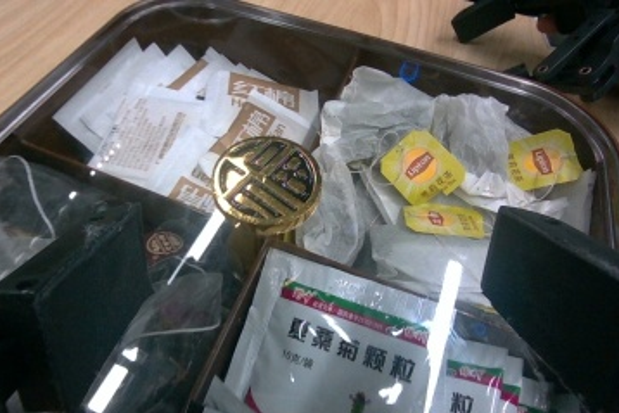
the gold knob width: 3.3 centimetres
